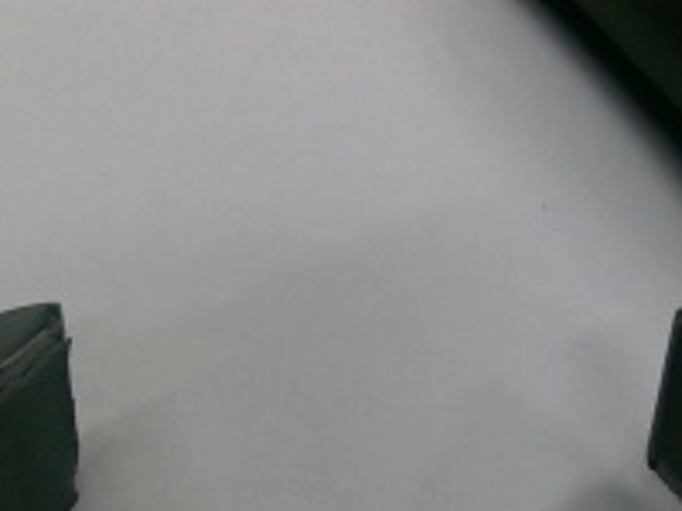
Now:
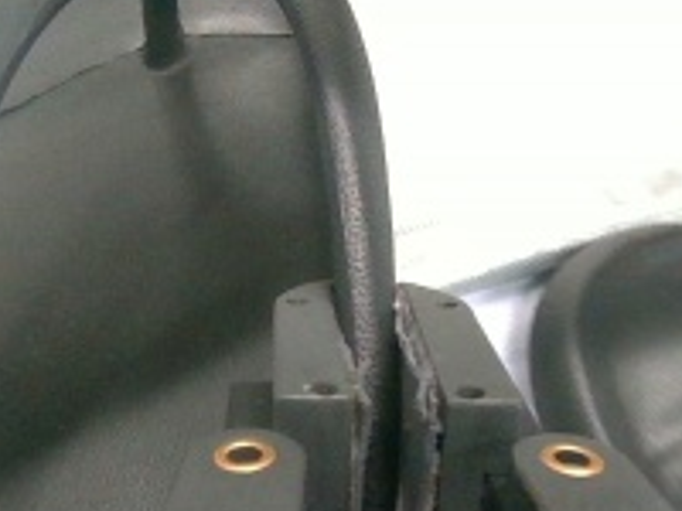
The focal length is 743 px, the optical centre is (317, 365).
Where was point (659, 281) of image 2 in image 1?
out of view
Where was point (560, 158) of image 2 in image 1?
out of view
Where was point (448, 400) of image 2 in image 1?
moved
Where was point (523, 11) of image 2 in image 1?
out of view
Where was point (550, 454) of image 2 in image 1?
on the gripper
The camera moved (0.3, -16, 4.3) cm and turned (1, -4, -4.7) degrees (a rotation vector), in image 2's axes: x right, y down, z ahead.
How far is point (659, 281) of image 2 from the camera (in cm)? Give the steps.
In image 1: out of view, so can't triangulate
Depth by eye ≈ 17.3 cm
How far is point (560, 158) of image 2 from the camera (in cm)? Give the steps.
In image 1: out of view, so can't triangulate
Depth by eye ≈ 22.6 cm
